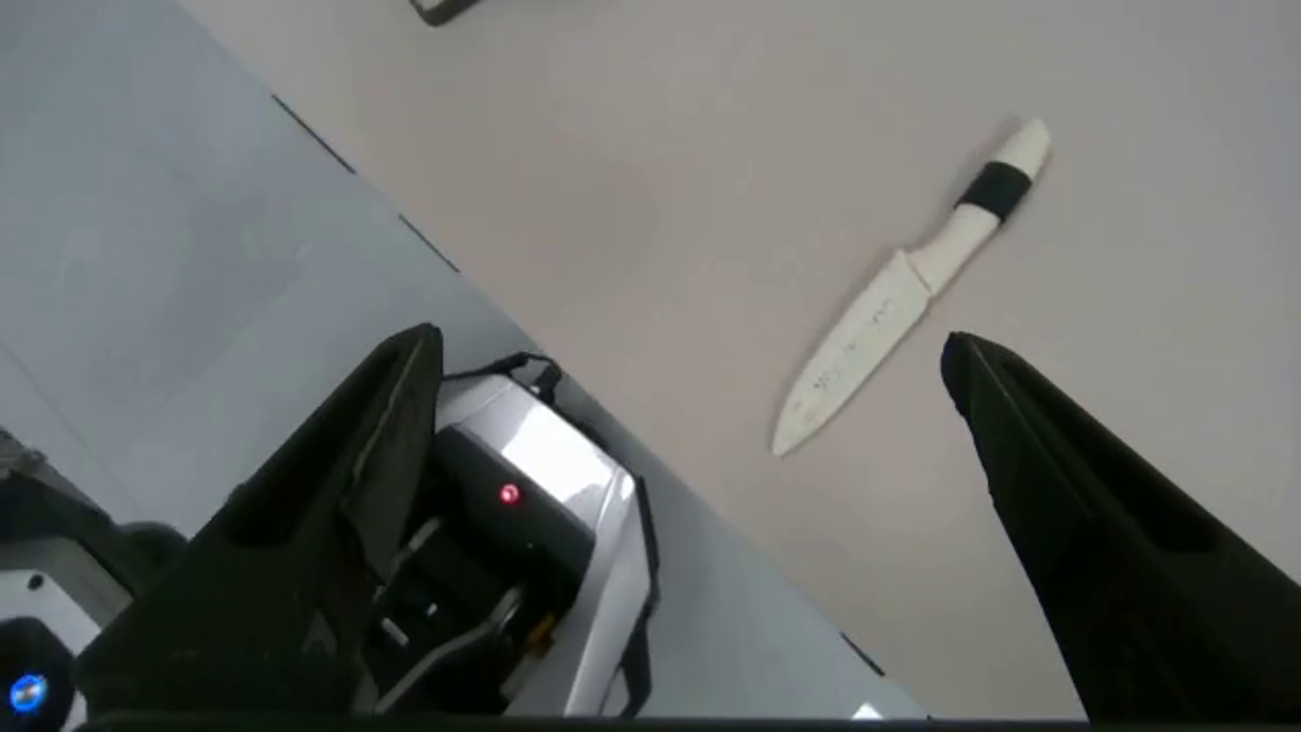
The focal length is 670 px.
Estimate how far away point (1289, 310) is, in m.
0.323
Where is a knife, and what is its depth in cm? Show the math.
Location: (887, 308)
Opposite edges: (773, 439), (1045, 128)
Size in pixels = √((1045 − 773)² + (439 − 128)²) = 413 px
True size ≈ 21.6 cm
Depth = focal length × true size ÷ size in pixels = 670 × 21.6 ÷ 413 = 35.0 cm
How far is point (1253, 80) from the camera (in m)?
0.351
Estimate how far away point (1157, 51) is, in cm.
35.7
